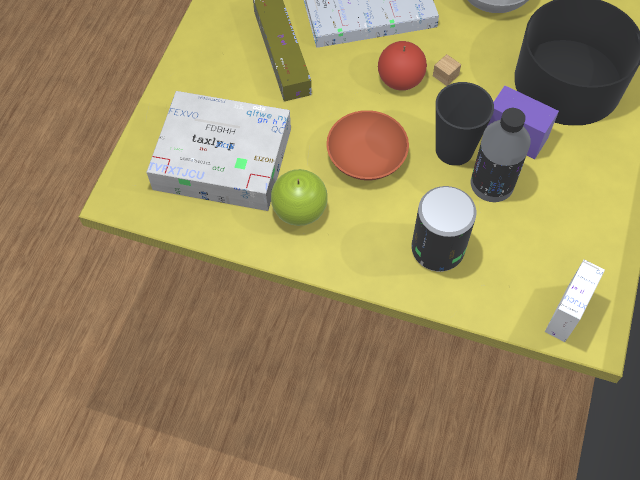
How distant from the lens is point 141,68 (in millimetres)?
2499

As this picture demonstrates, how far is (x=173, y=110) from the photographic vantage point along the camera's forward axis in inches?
48.81

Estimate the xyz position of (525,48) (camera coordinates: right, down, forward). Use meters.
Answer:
(0.297, -0.277, 1.239)

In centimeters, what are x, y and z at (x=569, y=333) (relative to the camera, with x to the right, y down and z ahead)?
(31.9, 12.0, 109.4)

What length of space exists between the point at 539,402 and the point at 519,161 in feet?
3.426

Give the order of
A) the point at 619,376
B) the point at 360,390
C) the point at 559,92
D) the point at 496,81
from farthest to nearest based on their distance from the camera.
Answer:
the point at 360,390 > the point at 496,81 > the point at 559,92 > the point at 619,376

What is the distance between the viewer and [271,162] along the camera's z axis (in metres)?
1.197

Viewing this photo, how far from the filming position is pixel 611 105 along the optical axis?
4.133 feet

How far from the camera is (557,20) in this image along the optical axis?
4.305 feet

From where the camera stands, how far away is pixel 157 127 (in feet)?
4.221

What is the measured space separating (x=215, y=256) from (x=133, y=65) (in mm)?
1478

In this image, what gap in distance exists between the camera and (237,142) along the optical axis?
1.213 m

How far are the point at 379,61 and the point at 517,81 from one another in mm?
213

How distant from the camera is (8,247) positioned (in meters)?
2.228

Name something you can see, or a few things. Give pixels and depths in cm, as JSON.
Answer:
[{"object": "bottle", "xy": [501, 157], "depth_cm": 112.2}, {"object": "bowl", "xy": [367, 145], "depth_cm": 126.3}]

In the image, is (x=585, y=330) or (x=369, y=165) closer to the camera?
(x=585, y=330)

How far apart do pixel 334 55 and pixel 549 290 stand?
0.498 m

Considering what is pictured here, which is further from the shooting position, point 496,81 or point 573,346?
point 496,81
